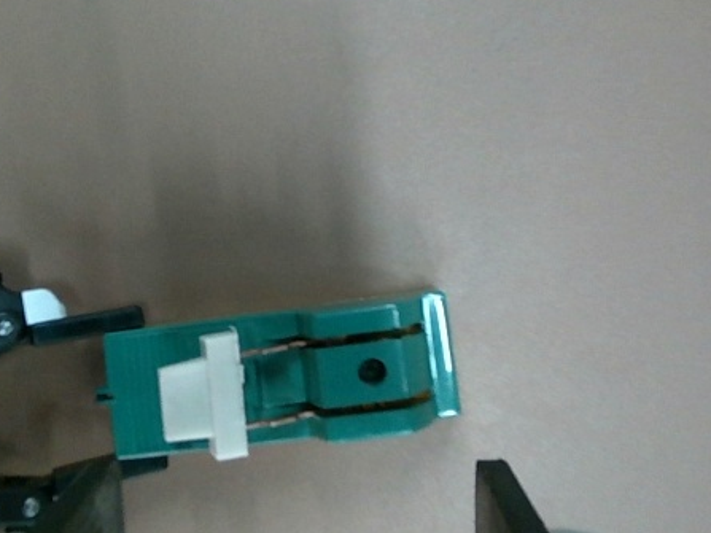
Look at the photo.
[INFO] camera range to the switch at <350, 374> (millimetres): 192
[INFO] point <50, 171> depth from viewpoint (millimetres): 236
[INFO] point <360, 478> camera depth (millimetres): 237
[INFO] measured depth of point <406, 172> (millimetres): 238
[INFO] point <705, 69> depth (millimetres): 240
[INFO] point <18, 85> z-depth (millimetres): 236
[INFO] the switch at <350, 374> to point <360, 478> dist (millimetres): 65
